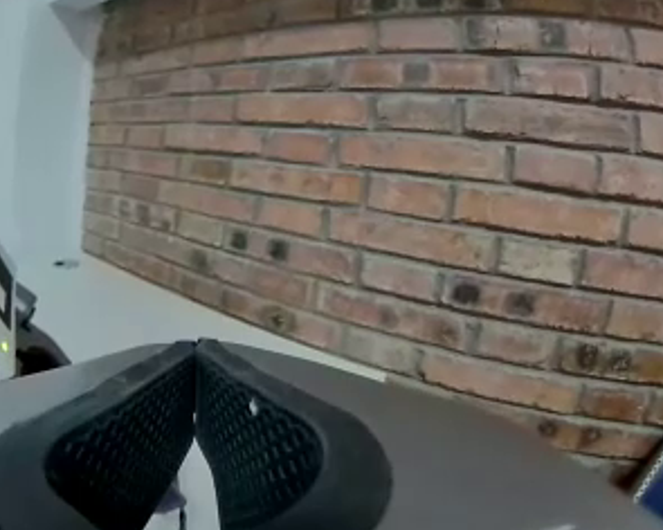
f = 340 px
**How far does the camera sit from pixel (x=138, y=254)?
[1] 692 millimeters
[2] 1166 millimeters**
[1]

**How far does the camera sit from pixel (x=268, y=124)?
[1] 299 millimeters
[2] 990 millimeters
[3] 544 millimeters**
[3]

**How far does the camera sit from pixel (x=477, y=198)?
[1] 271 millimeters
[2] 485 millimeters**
[2]

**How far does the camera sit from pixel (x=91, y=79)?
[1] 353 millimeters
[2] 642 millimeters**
[2]

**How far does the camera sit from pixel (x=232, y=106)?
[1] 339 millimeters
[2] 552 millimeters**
[2]

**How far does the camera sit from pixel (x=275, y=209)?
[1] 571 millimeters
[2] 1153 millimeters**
[1]

